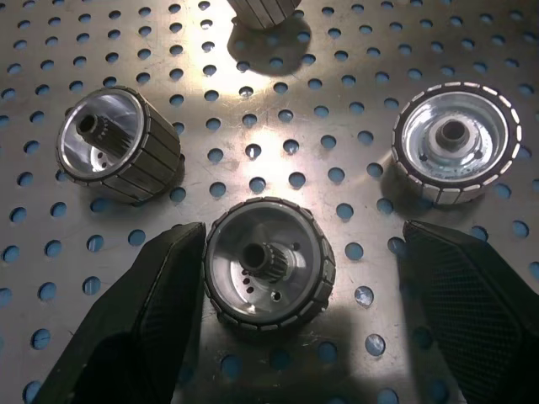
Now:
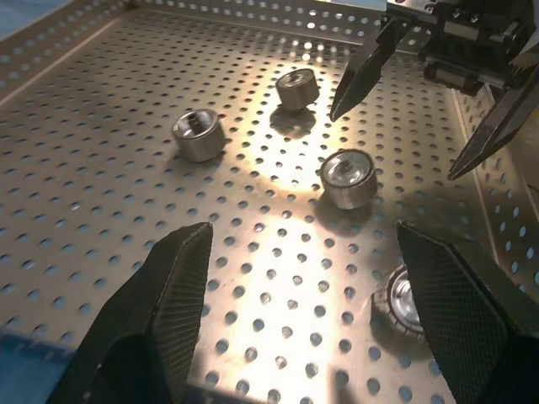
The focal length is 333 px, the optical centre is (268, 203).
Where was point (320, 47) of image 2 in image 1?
out of view
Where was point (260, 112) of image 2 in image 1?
[179, 33]
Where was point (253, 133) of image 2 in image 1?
[181, 79]
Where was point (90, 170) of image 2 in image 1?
out of view
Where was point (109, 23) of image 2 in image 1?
out of view
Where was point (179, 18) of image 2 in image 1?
out of view
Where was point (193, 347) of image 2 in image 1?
on the gripper
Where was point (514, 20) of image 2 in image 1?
out of view
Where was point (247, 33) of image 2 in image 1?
out of view
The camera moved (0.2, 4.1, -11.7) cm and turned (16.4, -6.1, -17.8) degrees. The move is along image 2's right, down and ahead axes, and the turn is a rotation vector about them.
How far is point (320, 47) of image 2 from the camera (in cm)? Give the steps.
Match in image 1: out of view, so can't triangulate
Depth ~ 37.9 cm
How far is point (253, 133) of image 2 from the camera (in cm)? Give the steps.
Match in image 1: (181, 79)
Lens distortion: small
With the camera's turn undone = (181, 79) rotated by (-16.4, 6.1, 17.8) degrees = (246, 166)
Shift in y = 166 - 133 = 33 px
Pixels from centre = 166 - 203 = -37 px
Depth = (focal length * move down - pixels from centre * move ahead) / shift = (333 * 4.1 - (-37) * (-11.7)) / 33 = (1365.3 - 432.9) / 33 = 932.4 / 33 = 28.3 cm
